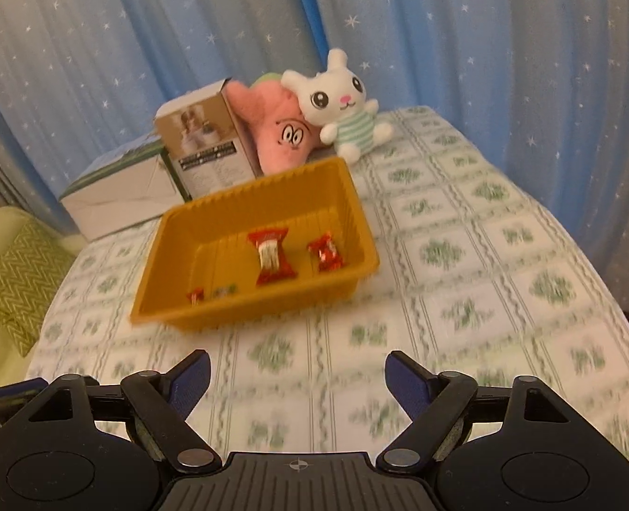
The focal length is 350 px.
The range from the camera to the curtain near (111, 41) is 699 millimetres.
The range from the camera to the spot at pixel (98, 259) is 596 millimetres.
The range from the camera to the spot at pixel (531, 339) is 277 millimetres.
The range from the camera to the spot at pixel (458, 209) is 427 millimetres.
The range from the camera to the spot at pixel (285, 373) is 328 millimetres.
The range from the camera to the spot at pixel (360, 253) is 345 millimetres.
